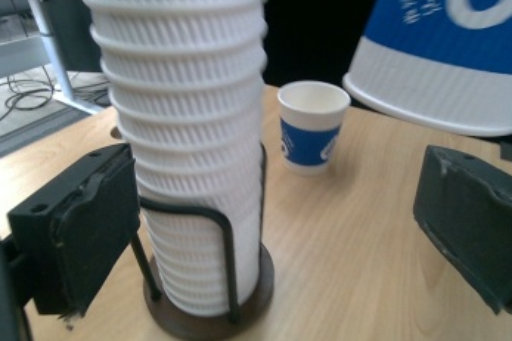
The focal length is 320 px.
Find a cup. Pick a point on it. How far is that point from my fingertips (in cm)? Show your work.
Where the fingertips would meet: pixel (285, 169), depth: about 11.2 cm
Cup: pixel (315, 101), depth: about 38.4 cm
Ahead = object depth - fingertip depth = 38.4 - 11.2 = 27.2 cm
Right of the fingertips: about 6.0 cm
Down from the fingertips: about -7.8 cm
Straight-line distance = sqrt(ahead^2 + right^2 + down^2) = sqrt(27.2^2 + 6.0^2 + (-7.8)^2) = 28.9 cm
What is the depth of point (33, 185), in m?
0.366
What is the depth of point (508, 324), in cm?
24.9
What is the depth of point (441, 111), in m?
0.119
